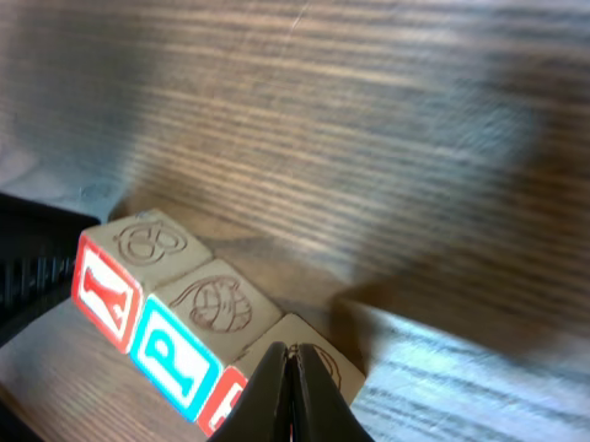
### Measured only along the gripper's pointing direction, how far away from the fingertips is the red-printed block near (105,289)?
A. 0.4 centimetres B. 1.4 centimetres C. 0.7 centimetres D. 2.8 centimetres
D. 2.8 centimetres

### Could you tell me the side and height adjustment to line the gripper up with the red-printed block near (105,289)?
A. 5.5 centimetres right and 0.2 centimetres up B. 5.5 centimetres left and 0.2 centimetres up
B. 5.5 centimetres left and 0.2 centimetres up

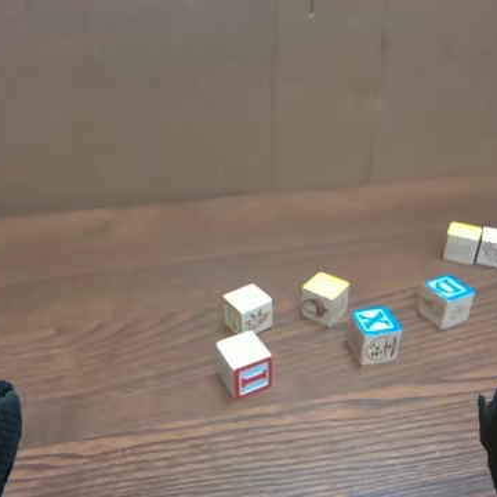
### Measured only along the gripper's pointing direction, how far away from the fingertips is the yellow-faced cube near (326,289)?
A. 49.6 centimetres B. 25.2 centimetres
B. 25.2 centimetres

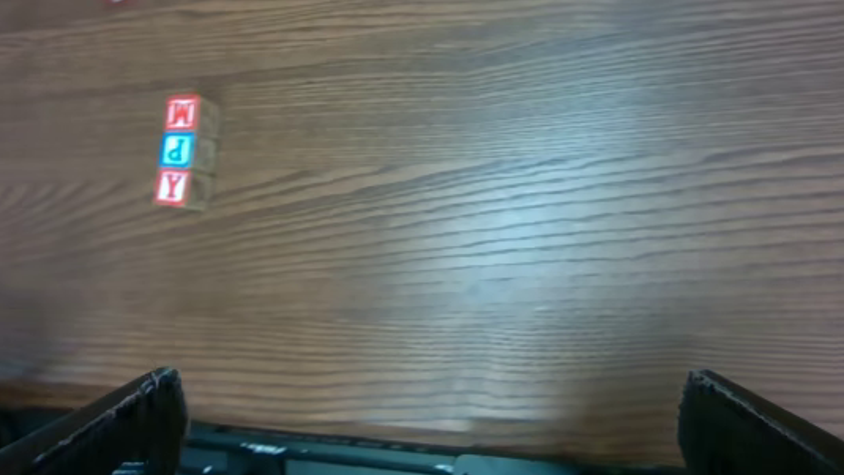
### Measured only along the gripper's pointing direction, how far away from the fingertips is the red-printed block near (183,190)?
A. 60.6 centimetres B. 30.7 centimetres
B. 30.7 centimetres

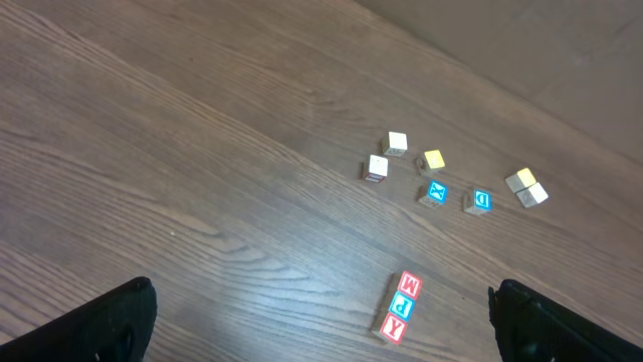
### Measured only along the gripper's pointing direction, how far away from the fingertips is the red-printed block near (394,326)?
A. 22.5 centimetres B. 12.1 centimetres
A. 22.5 centimetres

